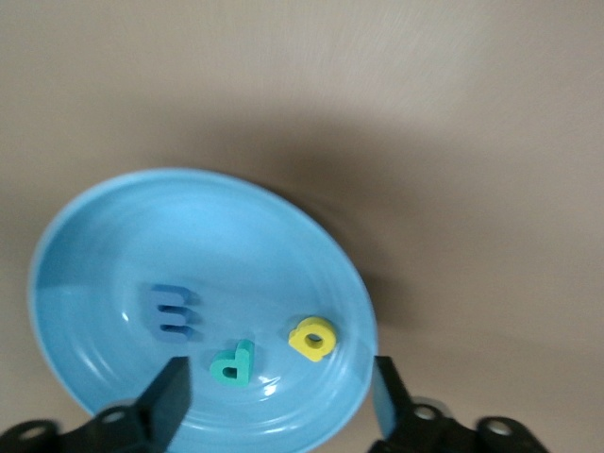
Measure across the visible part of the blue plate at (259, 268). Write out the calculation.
True size ≈ 19.3 cm
Edges: (30, 310), (372, 310)
Size in pixels = 372 - 30 = 342 px
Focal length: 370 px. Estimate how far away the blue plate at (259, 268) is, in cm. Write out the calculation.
Distance from the camera = focal length * true size / size in pixels = 370 * 19.3 / 342 = 20.9 cm
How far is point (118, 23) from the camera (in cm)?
17.7
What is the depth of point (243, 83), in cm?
18.3
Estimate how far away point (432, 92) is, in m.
0.177
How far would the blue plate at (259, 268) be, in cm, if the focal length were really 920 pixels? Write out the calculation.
Distance from the camera = focal length * true size / size in pixels = 920 * 19.3 / 342 = 51.9 cm
